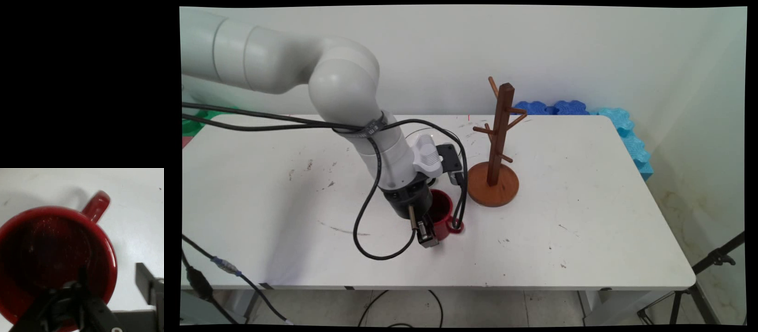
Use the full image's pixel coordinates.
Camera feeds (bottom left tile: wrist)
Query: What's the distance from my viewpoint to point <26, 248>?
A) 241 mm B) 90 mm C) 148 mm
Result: A
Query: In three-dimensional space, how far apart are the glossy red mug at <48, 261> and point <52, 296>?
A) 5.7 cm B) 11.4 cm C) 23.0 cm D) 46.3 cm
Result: B
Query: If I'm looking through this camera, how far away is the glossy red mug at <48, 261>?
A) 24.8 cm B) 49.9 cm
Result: A
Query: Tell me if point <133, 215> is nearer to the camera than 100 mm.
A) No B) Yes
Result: A
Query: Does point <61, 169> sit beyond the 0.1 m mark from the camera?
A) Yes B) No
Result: A
